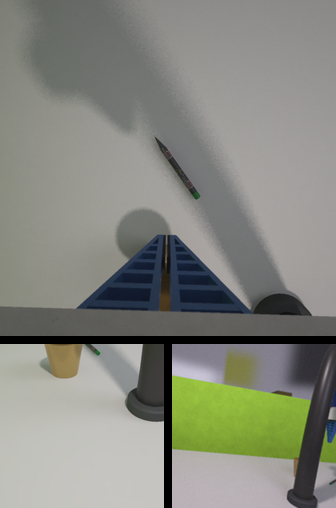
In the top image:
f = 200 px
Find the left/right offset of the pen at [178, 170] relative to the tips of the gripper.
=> 1.7cm right
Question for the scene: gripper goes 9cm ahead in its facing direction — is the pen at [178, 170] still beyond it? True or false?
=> true
